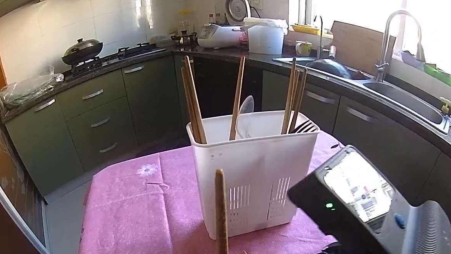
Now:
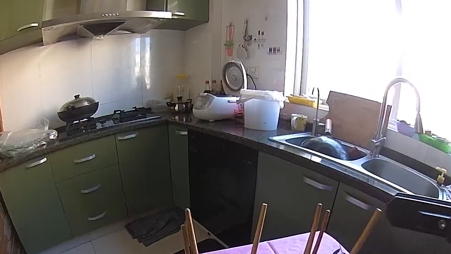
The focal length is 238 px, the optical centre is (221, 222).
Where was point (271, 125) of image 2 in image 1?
[275, 49]
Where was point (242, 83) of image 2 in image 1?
[245, 13]
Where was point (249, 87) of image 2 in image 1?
[253, 16]
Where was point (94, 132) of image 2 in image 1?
[100, 69]
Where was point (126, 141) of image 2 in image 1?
[133, 74]
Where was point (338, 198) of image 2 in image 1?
[340, 110]
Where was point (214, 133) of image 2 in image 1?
[219, 57]
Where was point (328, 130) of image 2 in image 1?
[332, 55]
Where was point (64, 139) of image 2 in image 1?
[71, 79]
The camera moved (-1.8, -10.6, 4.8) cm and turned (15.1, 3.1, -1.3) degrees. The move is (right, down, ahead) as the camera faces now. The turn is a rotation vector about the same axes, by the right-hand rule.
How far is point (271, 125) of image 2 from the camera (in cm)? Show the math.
In image 1: (275, 49)
Lens distortion: too large to triangulate
Depth by eye: about 120.4 cm
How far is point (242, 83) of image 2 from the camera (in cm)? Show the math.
In image 1: (245, 13)
Lens distortion: too large to triangulate
Depth by eye: about 135.0 cm
